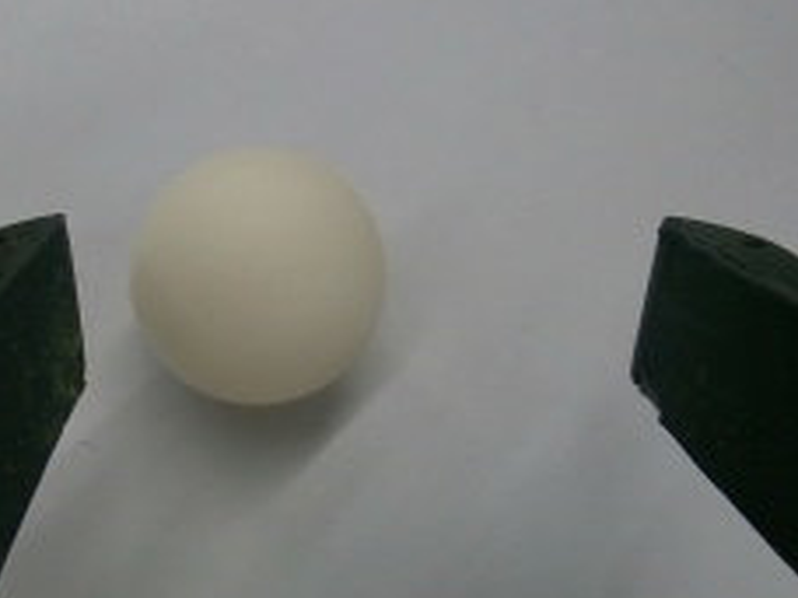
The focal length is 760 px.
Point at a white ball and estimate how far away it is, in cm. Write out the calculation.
Position in the image: (257, 257)
Edges: (257, 152), (257, 403)
Size in the image = 403 - 152 = 251 px
Physical size ~ 3.7 cm
Depth = focal length * physical size / size in the image = 760 * 3.7 / 251 = 11.2 cm
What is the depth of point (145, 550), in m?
0.12
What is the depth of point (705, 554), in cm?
13.0
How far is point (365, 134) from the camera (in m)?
0.16
